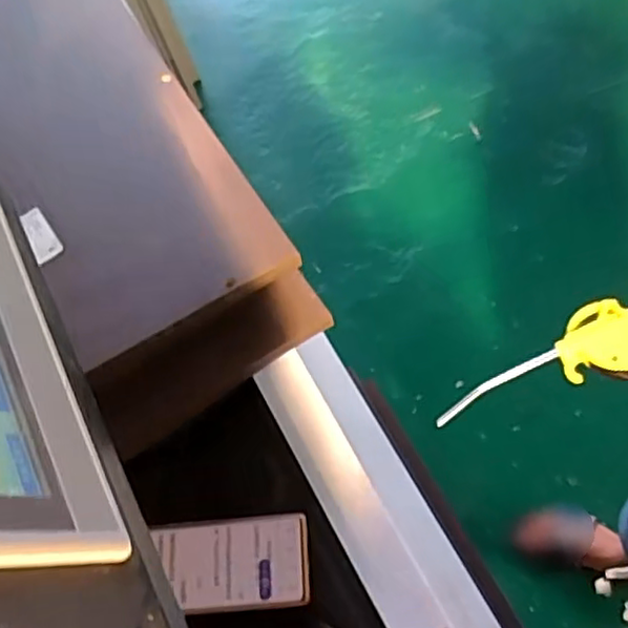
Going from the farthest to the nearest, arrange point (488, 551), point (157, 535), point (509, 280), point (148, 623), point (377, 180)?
point (377, 180), point (509, 280), point (488, 551), point (157, 535), point (148, 623)

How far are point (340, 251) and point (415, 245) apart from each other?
0.184 m

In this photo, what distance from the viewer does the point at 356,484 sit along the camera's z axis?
64.5 centimetres

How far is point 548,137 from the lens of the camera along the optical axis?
73.77 inches

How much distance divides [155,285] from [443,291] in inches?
45.25

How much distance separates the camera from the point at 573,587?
1.316 meters

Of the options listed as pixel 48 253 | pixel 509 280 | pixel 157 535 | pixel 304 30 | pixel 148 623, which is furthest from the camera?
pixel 304 30

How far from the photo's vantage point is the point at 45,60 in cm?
80.9

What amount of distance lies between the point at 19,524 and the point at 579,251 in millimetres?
1641

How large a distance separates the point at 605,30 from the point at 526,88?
0.299m

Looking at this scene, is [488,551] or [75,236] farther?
[488,551]

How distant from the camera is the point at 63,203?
68.8cm

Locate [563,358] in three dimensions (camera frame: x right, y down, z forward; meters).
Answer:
(0.173, 0.032, 0.477)

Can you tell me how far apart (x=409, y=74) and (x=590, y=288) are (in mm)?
814

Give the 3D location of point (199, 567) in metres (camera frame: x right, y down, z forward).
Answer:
(-0.096, 0.212, 0.560)

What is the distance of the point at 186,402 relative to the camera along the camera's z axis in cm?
62.1

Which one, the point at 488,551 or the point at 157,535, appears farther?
the point at 488,551

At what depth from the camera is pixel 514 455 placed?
1412 mm

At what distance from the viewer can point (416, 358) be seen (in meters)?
1.554

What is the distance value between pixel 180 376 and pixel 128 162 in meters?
0.249

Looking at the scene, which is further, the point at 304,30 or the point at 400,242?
the point at 304,30

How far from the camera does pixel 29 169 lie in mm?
723

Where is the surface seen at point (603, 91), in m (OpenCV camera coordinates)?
(0.769, -0.578, 1.915)
